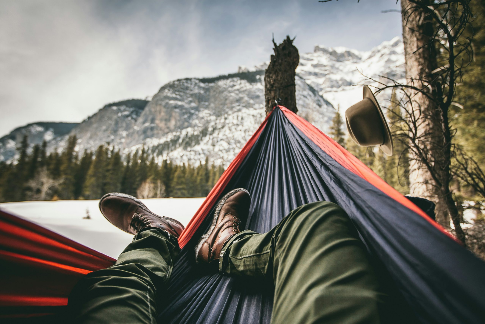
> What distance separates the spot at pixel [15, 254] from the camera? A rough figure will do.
24 in
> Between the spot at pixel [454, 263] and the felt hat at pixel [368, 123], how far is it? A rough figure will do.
24 in
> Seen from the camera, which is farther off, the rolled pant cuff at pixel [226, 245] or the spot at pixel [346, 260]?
the rolled pant cuff at pixel [226, 245]
